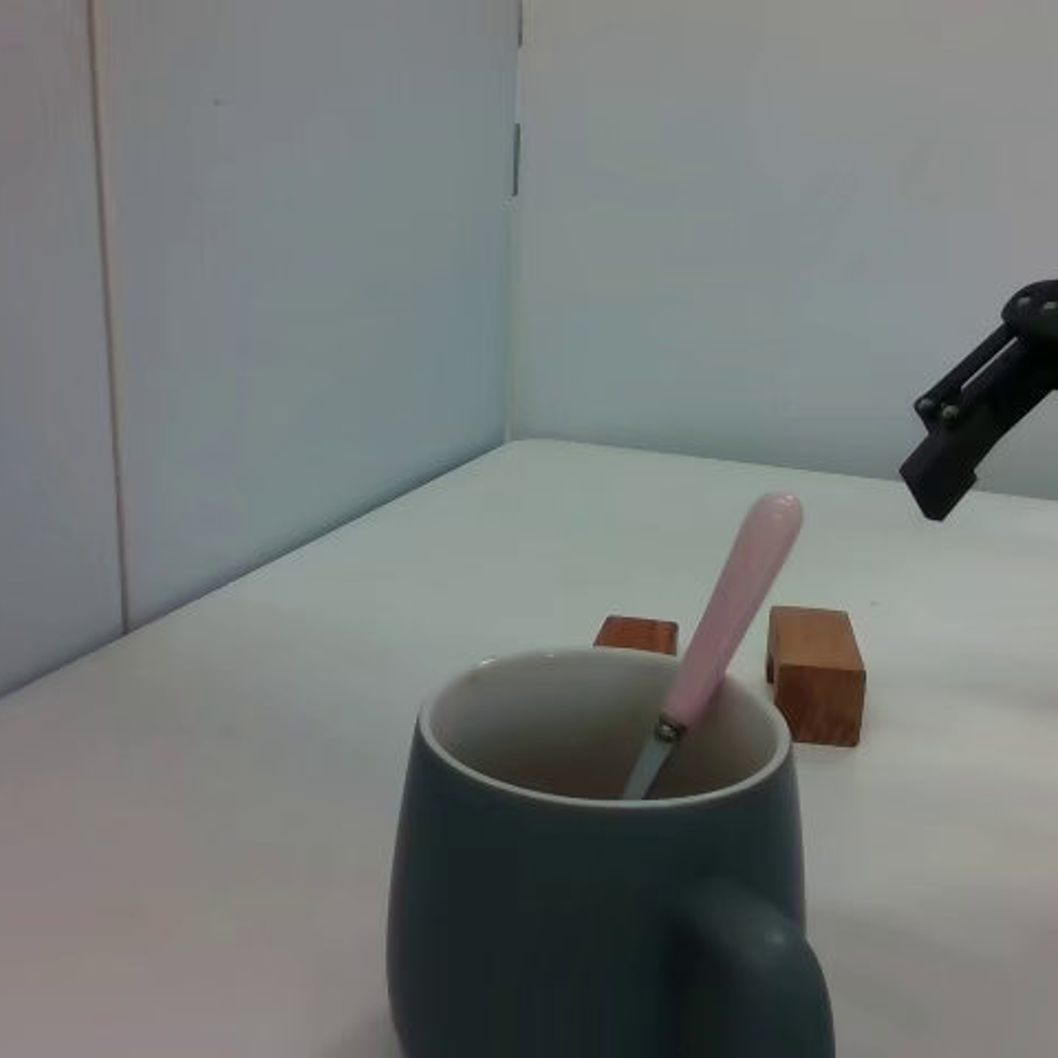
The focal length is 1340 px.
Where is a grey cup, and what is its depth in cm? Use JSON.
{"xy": [583, 904], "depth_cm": 25.3}
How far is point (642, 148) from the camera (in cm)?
83.1
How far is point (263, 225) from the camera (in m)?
0.599
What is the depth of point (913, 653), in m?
0.559
